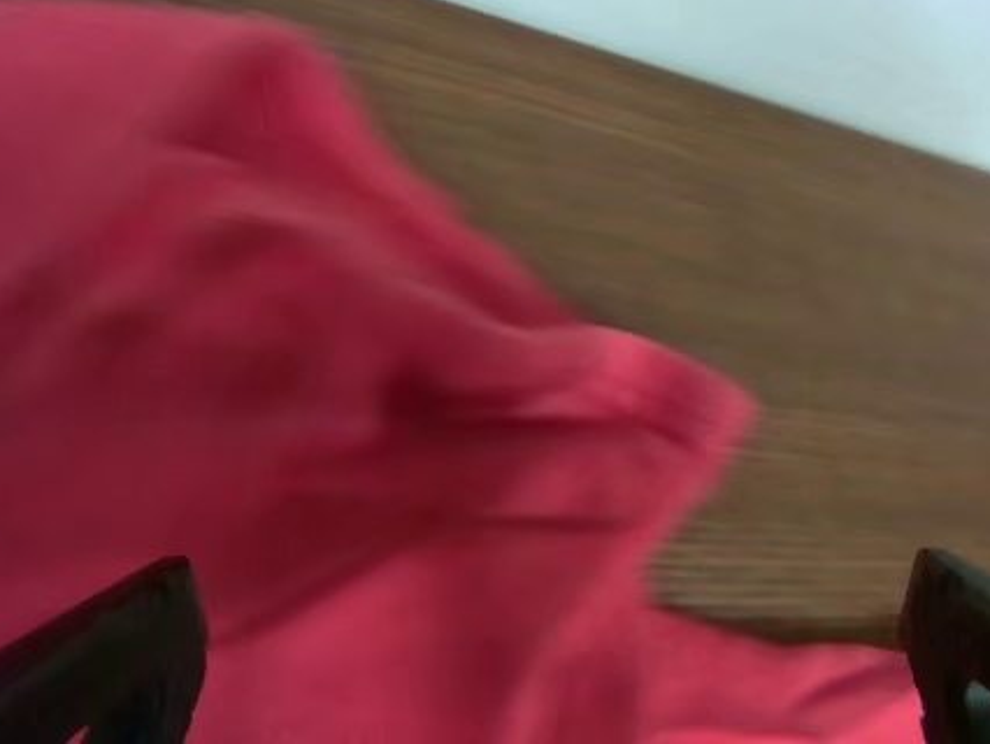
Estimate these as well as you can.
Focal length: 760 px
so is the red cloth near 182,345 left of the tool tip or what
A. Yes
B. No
A
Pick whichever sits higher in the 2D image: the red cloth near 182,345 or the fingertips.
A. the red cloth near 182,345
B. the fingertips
A
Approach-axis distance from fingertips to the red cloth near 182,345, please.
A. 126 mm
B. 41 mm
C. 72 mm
B
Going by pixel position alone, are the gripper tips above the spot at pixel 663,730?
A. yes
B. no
A
